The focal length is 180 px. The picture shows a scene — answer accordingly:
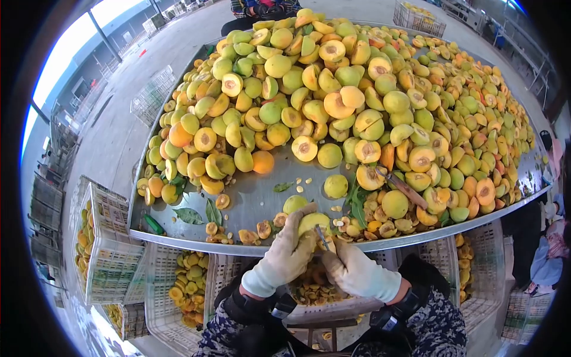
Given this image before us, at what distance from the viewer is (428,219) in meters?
0.318

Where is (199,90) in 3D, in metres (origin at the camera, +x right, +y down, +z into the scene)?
(-0.277, -0.248, 0.404)

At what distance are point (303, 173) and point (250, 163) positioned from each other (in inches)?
5.06

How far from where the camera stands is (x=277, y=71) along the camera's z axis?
14.93 inches

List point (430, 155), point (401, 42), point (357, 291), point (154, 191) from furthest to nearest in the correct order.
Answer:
point (401, 42)
point (154, 191)
point (430, 155)
point (357, 291)

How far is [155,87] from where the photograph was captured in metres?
1.053

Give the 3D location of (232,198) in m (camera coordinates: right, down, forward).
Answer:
(-0.169, 0.045, 0.437)

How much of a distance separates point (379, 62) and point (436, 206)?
35.9 centimetres

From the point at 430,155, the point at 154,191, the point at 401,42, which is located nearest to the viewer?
the point at 430,155

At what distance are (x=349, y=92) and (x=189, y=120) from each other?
1.257ft

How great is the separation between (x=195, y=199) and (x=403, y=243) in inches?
20.45

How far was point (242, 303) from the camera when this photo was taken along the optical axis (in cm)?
22.6

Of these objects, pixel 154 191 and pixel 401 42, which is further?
pixel 401 42

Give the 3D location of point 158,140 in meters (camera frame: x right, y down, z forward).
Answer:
(-0.498, -0.141, 0.491)

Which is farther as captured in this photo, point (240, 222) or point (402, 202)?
point (240, 222)

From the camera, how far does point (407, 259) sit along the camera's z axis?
1.700 feet

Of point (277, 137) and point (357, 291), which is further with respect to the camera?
point (277, 137)

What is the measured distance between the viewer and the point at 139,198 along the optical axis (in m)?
0.456

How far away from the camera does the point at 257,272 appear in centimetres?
23.9

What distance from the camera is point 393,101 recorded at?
1.099 feet

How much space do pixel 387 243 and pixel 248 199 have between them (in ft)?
1.078

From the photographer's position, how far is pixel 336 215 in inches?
15.47

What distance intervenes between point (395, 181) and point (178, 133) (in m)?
0.535
